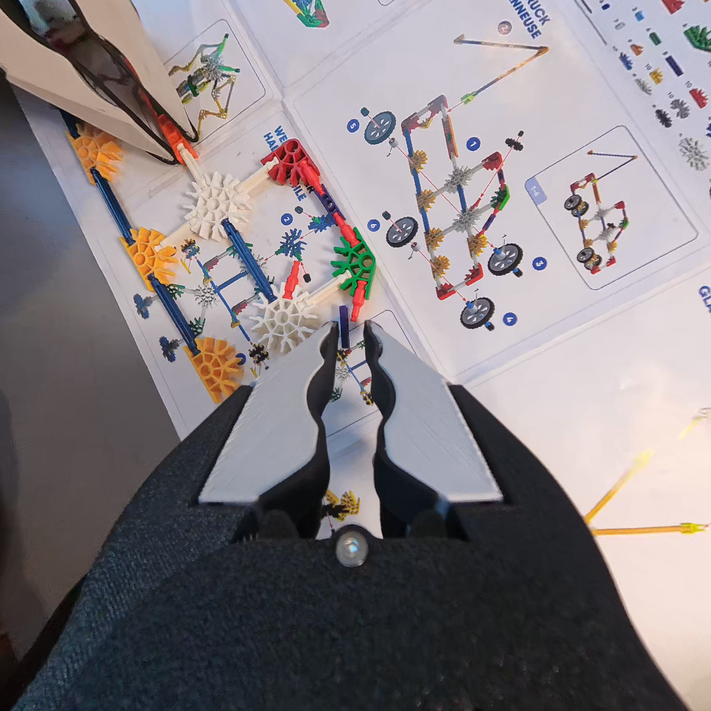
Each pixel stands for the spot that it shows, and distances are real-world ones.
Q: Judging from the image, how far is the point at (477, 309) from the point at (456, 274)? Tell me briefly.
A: About 2.1 cm apart.
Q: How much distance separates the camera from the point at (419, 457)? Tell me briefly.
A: Maybe 7.2 cm.
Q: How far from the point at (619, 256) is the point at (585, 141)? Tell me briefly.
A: Straight line: 6.0 cm.
